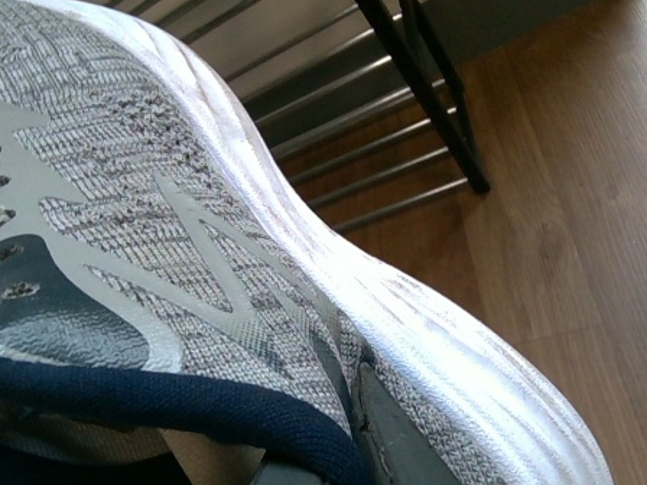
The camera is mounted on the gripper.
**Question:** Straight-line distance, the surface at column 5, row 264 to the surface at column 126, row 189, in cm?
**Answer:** My estimate is 2.8 centimeters.

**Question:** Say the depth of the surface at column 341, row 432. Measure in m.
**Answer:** The camera is 0.073 meters from the surface at column 341, row 432.

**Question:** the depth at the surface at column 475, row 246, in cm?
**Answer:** About 66.4 centimeters from the camera.

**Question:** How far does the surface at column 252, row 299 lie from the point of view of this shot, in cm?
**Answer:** I'd say 8.7 centimeters.

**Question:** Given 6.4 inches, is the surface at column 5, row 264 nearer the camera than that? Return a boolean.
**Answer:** true

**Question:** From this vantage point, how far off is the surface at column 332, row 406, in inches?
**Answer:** It's roughly 3.2 inches from the lens.

